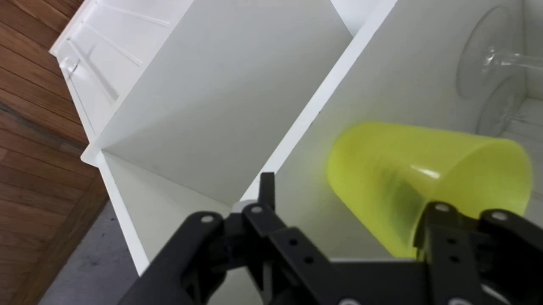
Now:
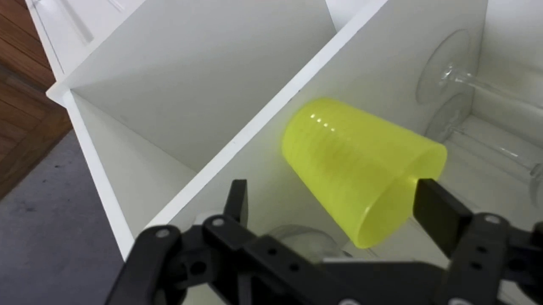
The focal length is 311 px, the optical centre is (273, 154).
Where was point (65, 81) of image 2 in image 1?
[96, 143]
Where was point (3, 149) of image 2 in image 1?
[64, 210]
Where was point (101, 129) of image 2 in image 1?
[133, 184]
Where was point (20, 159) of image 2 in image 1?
[79, 217]
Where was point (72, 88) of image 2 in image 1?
[103, 148]
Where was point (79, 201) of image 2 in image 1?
hidden
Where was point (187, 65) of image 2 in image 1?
[209, 105]
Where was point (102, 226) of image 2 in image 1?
hidden
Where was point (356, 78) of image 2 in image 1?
[382, 85]
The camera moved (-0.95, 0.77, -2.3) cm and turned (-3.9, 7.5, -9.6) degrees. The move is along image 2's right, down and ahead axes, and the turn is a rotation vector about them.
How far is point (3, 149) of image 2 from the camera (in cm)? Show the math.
Same point in image 1: (64, 210)
Lens distortion: small
Without the rotation = (64, 210) rotated by (3.9, -7.5, 9.6) degrees = (-5, 151)
Parallax in x = -5 - 3 = -8 px, too small to triangulate
Estimated depth ≈ 109.1 cm
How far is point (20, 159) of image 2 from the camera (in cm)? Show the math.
Same point in image 1: (79, 217)
Lens distortion: small
Without the rotation = (79, 217) rotated by (3.9, -7.5, 9.6) degrees = (12, 161)
Parallax in x = 12 - 20 = -8 px, too small to triangulate
Estimated depth ≈ 113.9 cm
